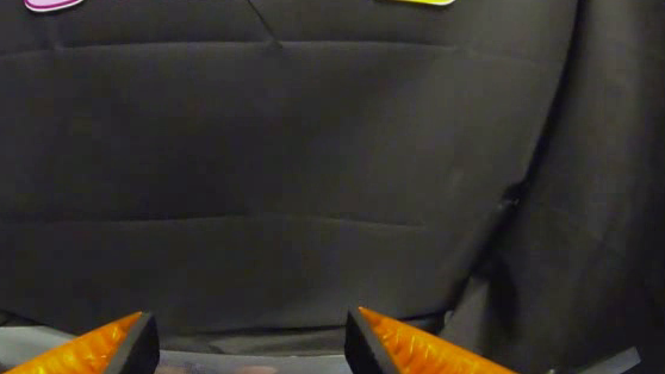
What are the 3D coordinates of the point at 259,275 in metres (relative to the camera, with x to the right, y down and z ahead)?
(-0.130, 0.189, 0.694)

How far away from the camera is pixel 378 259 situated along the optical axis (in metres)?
0.716

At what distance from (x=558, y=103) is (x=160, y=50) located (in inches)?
25.70

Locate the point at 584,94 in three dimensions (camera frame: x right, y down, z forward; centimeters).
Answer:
(44.1, -16.3, 54.8)

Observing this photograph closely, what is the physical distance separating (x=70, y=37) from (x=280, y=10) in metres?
0.301

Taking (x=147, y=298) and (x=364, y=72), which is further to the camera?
(x=147, y=298)

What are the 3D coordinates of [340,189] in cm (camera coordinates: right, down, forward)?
(1.3, 0.6, 62.1)

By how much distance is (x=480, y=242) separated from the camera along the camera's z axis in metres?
0.749

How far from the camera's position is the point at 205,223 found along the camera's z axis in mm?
618

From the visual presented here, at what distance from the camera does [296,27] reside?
471 millimetres

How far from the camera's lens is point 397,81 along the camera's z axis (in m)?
0.537

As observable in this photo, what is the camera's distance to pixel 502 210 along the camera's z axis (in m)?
0.709

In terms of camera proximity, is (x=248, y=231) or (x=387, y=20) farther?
(x=248, y=231)

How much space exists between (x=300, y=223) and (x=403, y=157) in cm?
20.7

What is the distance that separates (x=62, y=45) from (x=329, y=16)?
383 millimetres

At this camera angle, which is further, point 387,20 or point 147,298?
point 147,298

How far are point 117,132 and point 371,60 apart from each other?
0.390 m

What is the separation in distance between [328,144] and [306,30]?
0.632ft

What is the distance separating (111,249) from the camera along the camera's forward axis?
619mm

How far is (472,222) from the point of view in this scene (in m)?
0.711

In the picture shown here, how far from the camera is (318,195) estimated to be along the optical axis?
24.45 inches
